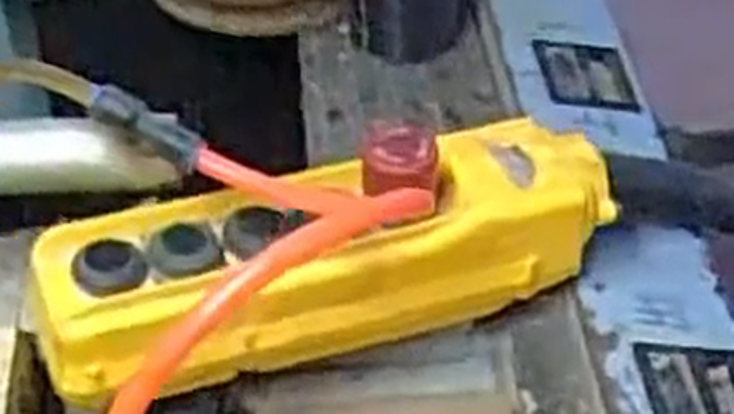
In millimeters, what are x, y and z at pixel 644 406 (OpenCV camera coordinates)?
(107, 77, 532)

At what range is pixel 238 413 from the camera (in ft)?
1.944

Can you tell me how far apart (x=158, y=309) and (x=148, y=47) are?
1.296ft

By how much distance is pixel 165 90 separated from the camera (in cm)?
89.3

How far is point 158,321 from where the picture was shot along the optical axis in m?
0.508

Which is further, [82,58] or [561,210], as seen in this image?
[82,58]

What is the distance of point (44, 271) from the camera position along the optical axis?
0.519 m

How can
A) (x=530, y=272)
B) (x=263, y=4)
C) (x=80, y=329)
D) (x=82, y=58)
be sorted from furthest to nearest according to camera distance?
(x=82, y=58) → (x=263, y=4) → (x=530, y=272) → (x=80, y=329)

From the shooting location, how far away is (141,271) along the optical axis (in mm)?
519

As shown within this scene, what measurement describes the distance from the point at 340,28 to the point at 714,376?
337 millimetres

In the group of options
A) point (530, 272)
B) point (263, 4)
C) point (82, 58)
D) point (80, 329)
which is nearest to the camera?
point (80, 329)

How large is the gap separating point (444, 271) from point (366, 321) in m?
0.037

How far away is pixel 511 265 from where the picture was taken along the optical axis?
55.6 cm

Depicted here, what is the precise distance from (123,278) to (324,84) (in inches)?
13.51

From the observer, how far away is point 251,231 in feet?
1.752

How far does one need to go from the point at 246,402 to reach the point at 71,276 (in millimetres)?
115

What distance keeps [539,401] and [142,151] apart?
0.186m

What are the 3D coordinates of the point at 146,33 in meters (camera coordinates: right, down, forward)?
(-0.140, -0.110, 0.867)

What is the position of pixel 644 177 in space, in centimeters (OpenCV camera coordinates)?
(12.0, -1.3, 60.2)

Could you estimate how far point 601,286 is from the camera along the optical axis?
58.2cm

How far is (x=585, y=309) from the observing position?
57.9cm

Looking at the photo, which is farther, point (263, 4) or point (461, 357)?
point (263, 4)

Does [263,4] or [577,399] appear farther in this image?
[263,4]
